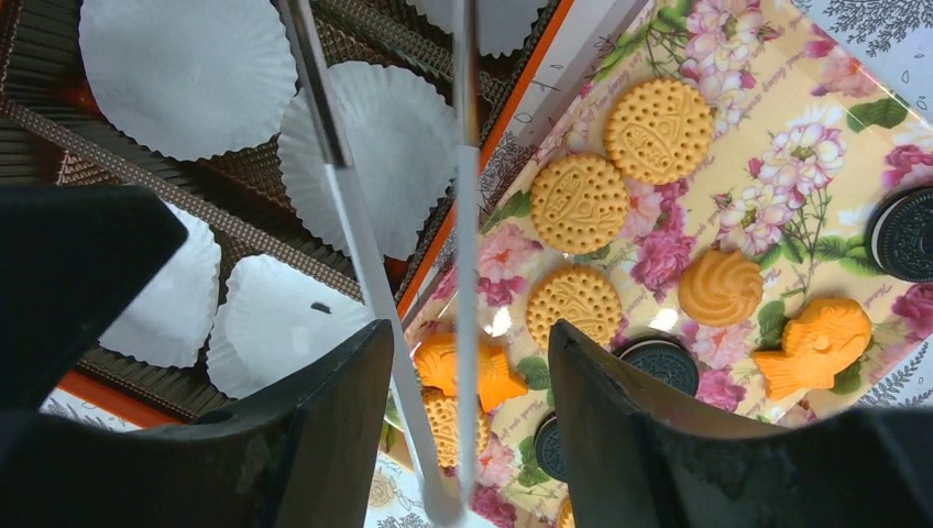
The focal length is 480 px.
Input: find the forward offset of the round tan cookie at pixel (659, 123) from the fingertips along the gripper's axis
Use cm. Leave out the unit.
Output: 10.9
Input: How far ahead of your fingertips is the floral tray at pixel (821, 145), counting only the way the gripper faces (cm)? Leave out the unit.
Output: 11.0
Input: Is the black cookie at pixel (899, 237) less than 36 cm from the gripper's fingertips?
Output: Yes.
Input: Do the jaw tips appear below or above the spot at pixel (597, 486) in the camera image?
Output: Above.
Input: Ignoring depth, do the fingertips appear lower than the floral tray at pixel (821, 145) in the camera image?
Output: Yes.
